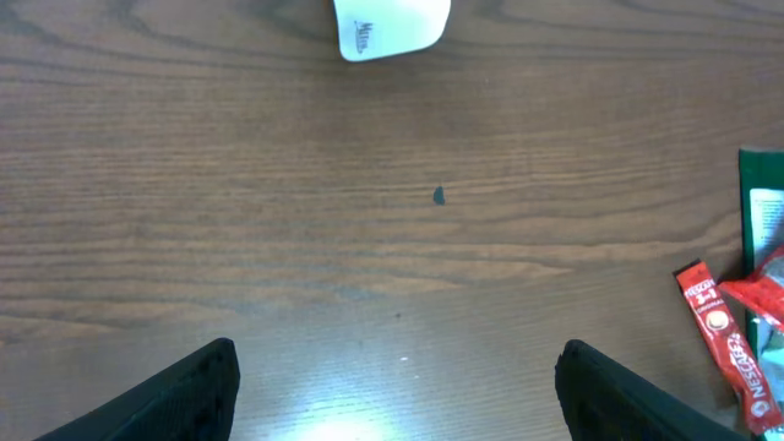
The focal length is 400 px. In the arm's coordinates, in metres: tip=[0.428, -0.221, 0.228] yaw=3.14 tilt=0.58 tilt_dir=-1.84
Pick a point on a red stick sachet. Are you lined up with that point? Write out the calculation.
Red stick sachet: pixel (730, 350)
Going straight down, the gripper lands at: (344, 292)
Gap right in the picture ≈ 0.345 m
Gap up in the picture ≈ -0.053 m
Picture right, in the arm's axes = (cos(yaw), sin(yaw)) = (cos(3.14), sin(3.14)) = (-1.000, 0.002)
Picture up, in the arm's axes = (-sin(yaw), cos(yaw)) = (-0.002, -1.000)
Move = gap right × picture right + gap up × picture up = 0.345 × (-1.000, 0.002) + (-0.053) × (-0.002, -1.000) = (-0.345, 0.054) m
New position = tip + move = (0.428, -0.221) + (-0.345, 0.054) = (0.083, -0.167) m
Length of the move = √((-0.345)² + 0.054²) = 0.349 m
Lined up (within 0.02 m)? 0.349 ≥ 0.02, so no
